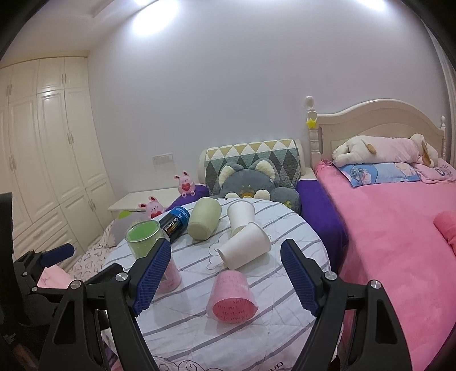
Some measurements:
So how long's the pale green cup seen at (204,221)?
roughly 122 mm
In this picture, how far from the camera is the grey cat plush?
roughly 1031 mm
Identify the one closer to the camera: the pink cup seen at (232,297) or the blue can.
the pink cup
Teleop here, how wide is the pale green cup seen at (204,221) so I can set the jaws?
roughly 75 mm
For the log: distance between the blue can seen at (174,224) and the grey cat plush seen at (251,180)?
roughly 674 mm
